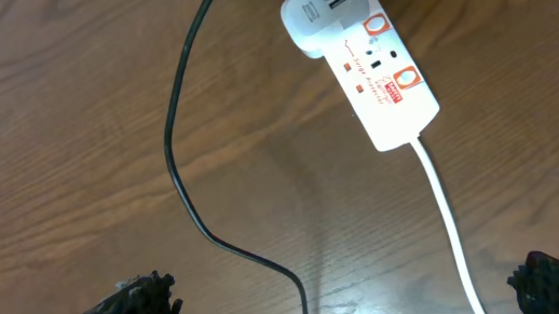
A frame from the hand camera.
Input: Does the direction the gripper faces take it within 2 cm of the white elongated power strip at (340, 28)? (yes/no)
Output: no
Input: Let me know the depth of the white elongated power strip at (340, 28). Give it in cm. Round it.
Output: about 27 cm
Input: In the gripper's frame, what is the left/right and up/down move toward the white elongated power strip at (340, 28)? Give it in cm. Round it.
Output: right by 1 cm, then up by 6 cm
